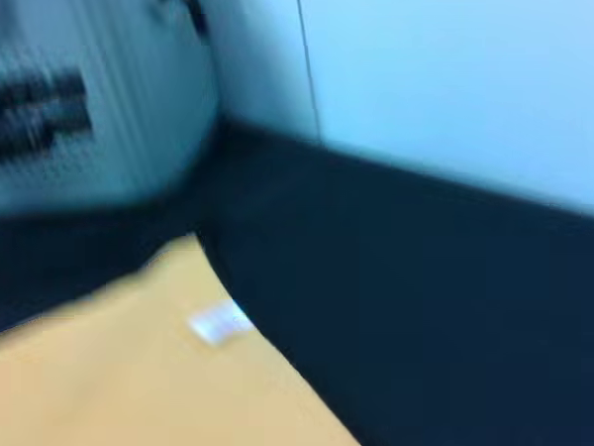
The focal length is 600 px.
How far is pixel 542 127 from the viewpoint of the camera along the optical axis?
384 mm

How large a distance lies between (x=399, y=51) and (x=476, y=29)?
2.67 inches

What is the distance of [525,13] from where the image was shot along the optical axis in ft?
1.160

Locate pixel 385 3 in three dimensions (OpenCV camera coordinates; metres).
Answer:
(0.063, -0.155, 0.425)

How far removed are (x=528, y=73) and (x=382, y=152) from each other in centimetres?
15.3

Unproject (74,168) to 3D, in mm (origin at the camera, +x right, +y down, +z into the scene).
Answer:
(-187, -45, 510)

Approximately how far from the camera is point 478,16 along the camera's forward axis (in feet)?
1.237

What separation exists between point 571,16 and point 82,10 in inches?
12.74

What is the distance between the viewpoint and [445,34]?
0.402m

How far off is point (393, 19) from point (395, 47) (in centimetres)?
2.0

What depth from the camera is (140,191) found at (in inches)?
20.55

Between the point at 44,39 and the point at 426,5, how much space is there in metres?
0.275

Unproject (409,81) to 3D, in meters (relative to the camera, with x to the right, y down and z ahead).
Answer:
(0.083, -0.105, 0.445)

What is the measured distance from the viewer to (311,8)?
483 mm

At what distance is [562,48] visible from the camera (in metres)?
0.348

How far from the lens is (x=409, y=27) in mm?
421

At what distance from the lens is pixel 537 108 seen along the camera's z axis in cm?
37.9
